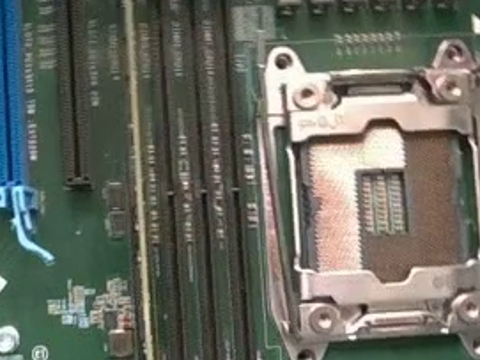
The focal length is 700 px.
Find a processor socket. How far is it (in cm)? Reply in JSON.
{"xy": [385, 242], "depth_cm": 22.0}
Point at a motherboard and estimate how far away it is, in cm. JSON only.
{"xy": [153, 137], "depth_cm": 22.2}
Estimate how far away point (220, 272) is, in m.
0.218
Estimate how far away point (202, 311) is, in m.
0.216
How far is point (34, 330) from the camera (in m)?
0.219
